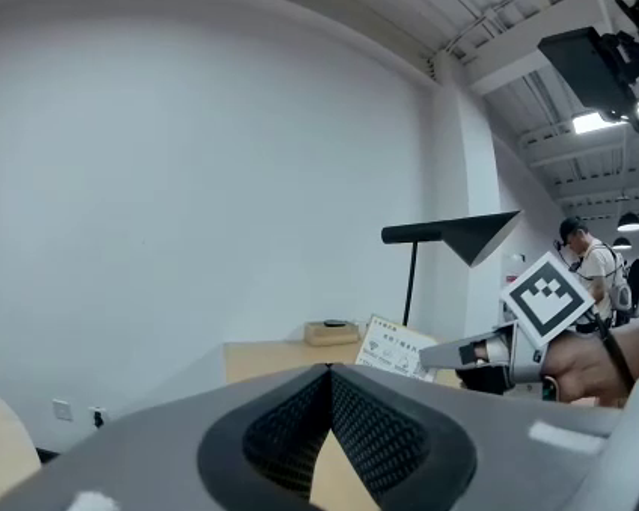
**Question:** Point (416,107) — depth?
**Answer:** Around 141.4 centimeters

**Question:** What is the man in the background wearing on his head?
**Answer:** He is wearing a dark cap on his head.

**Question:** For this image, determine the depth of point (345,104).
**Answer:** Around 114.0 centimeters

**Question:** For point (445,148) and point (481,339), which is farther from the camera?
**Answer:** Point (445,148)

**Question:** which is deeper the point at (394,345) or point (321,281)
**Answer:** Point (321,281)

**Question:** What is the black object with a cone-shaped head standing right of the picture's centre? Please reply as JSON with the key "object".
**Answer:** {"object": "lamp"}

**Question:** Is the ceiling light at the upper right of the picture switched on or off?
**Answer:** The ceiling light is switched on.

